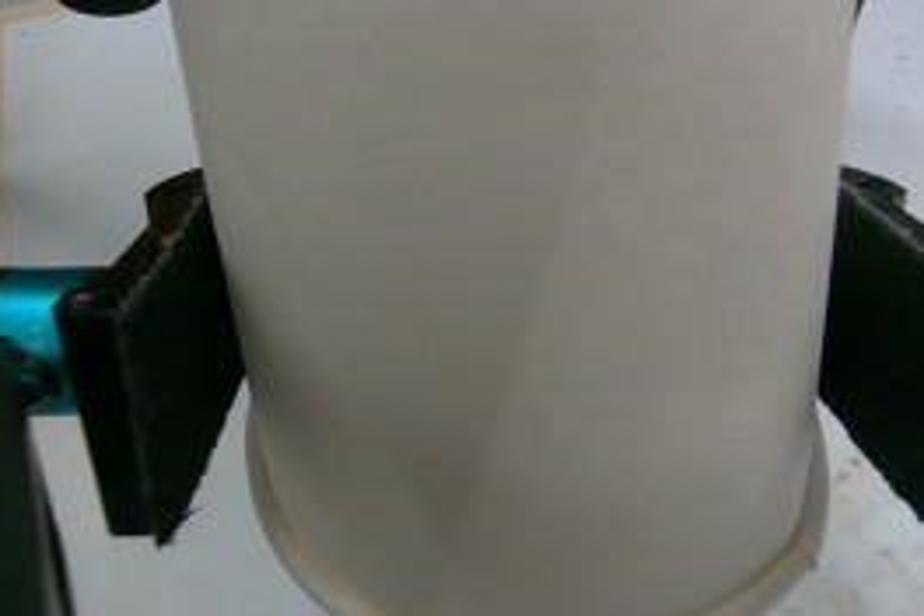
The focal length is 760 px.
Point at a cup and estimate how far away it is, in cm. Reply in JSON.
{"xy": [519, 148], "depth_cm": 6.3}
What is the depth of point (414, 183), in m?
0.07
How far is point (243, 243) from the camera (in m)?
0.08
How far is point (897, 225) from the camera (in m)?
0.09
